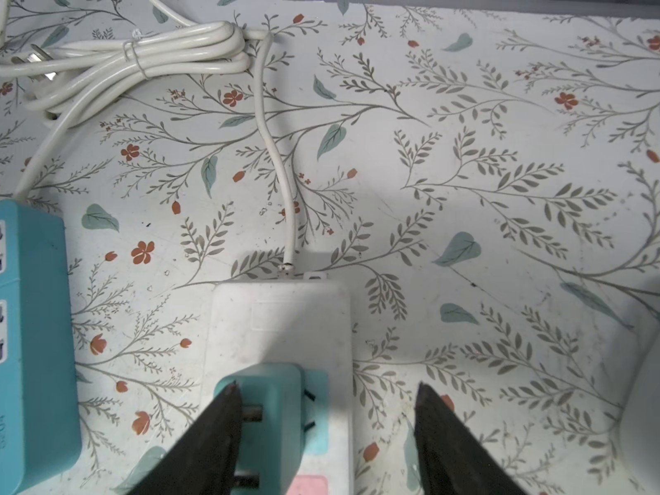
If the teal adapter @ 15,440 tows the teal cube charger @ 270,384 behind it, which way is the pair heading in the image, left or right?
left
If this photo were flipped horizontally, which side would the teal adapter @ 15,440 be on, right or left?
right
